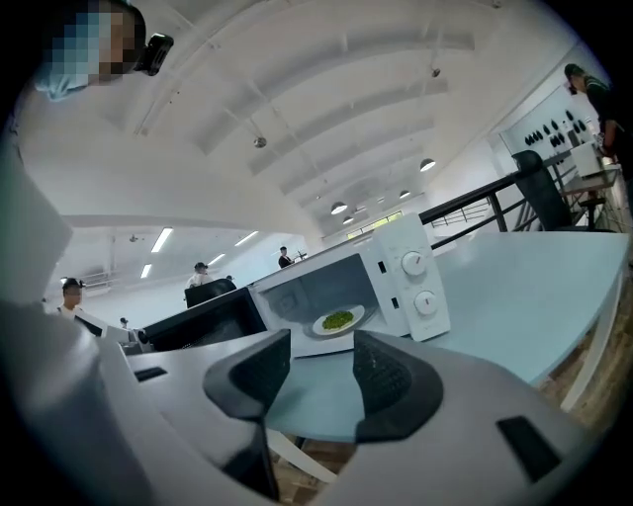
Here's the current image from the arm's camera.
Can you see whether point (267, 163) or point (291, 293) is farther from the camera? point (267, 163)
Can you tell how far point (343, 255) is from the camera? roughly 0.298 m
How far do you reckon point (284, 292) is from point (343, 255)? roughly 0.321 m
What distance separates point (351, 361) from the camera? roughly 0.298 m
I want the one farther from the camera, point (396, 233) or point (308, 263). point (308, 263)
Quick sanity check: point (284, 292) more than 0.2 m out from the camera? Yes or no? yes
